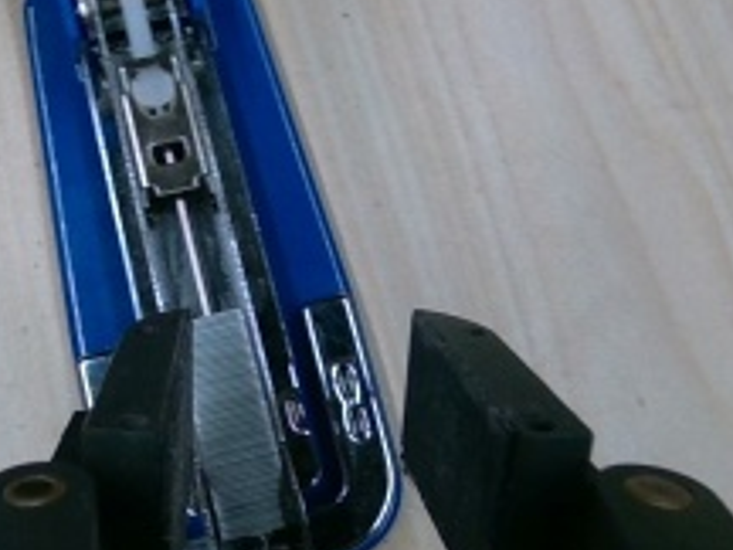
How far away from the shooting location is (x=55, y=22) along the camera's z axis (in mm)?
149

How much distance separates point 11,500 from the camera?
0.202 ft

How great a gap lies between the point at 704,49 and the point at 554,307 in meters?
0.07

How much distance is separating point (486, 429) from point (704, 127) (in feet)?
0.41

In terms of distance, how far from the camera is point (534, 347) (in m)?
0.16

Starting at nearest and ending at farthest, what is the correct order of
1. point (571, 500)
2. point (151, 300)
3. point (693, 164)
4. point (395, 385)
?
point (571, 500) < point (151, 300) < point (395, 385) < point (693, 164)

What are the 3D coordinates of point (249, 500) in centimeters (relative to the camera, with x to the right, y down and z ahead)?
(-2.0, 3.9, 12.3)

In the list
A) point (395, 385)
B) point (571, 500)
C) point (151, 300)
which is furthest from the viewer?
point (395, 385)

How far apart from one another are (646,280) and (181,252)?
0.324 ft

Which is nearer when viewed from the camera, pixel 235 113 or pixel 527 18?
pixel 235 113

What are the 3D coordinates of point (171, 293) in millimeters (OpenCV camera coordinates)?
(-36, 3, 131)

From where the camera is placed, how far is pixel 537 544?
76 millimetres

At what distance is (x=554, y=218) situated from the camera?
168mm

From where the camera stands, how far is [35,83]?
0.15 metres

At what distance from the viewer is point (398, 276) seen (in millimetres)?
161

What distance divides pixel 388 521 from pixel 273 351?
38 millimetres

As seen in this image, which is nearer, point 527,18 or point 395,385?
point 395,385

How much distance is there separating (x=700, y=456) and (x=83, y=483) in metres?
0.14

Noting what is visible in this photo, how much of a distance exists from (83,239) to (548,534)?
102 millimetres

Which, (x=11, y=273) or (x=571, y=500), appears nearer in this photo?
(x=571, y=500)

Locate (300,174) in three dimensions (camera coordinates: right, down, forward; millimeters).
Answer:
(-14, -20, 151)

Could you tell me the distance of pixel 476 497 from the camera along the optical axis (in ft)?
0.26

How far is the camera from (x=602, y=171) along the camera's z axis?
172mm
